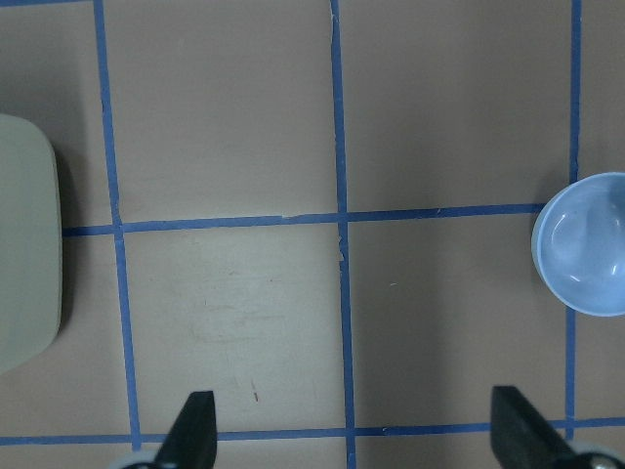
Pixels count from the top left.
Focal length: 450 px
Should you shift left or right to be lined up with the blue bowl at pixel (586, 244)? Right
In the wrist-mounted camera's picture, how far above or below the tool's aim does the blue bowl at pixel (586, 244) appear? Up by 1.3 cm
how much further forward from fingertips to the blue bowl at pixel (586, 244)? 31.8 cm
